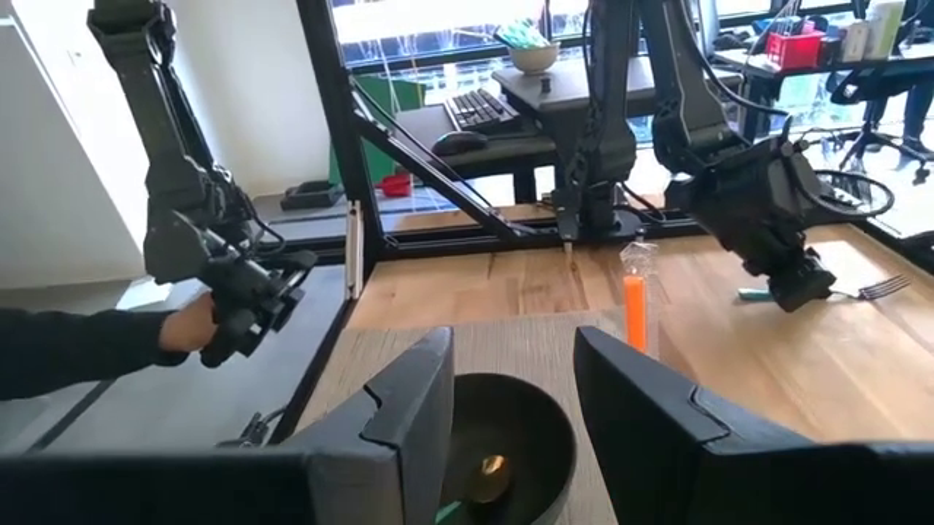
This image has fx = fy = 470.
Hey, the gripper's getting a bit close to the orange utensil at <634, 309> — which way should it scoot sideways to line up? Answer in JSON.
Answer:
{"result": "right"}
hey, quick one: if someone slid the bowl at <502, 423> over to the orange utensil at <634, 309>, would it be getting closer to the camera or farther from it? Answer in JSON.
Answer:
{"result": "closer"}
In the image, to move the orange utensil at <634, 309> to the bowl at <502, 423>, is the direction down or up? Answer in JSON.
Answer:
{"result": "down"}
